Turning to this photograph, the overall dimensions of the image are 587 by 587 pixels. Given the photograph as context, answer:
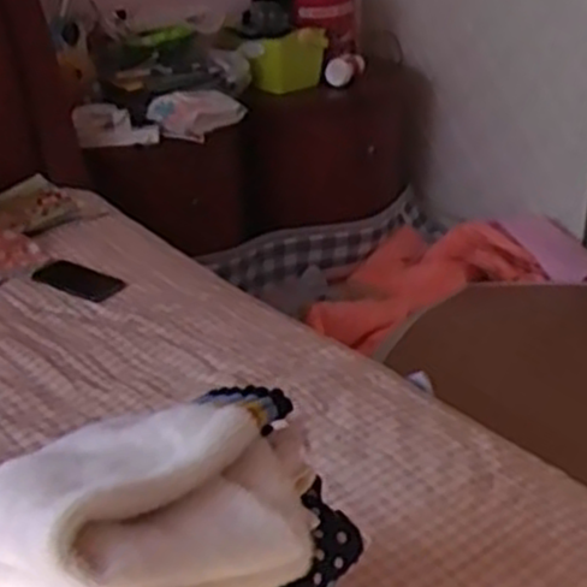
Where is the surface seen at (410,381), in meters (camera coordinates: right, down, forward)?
(0.171, 0.130, 1.334)

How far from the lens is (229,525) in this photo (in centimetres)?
56.6

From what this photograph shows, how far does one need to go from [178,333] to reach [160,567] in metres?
0.862

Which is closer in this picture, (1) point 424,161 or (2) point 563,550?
(2) point 563,550

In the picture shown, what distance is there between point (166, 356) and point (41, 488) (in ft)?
2.481

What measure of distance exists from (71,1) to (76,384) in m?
1.187

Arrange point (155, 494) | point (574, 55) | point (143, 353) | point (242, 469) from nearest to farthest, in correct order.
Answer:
point (155, 494)
point (242, 469)
point (143, 353)
point (574, 55)

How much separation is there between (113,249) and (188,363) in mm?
470

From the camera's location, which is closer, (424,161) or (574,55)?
(574,55)

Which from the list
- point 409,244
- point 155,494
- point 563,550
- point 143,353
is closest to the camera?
point 155,494

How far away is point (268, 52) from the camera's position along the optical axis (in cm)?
234.6

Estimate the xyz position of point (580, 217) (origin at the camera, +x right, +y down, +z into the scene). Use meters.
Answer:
(0.757, -0.197, 2.471)

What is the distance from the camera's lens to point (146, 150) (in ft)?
6.962

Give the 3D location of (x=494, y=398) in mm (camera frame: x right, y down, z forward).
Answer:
(410, 215, 1858)

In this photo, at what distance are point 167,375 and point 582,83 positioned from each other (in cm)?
148.5

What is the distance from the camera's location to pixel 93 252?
1.689 metres

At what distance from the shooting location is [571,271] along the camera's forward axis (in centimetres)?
252.1

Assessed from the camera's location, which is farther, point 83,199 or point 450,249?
point 450,249

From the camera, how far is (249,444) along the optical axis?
25.69 inches

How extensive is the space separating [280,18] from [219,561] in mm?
2139

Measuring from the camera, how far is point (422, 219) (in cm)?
286.1

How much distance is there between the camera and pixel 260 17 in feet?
8.113

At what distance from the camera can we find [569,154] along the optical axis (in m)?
2.425
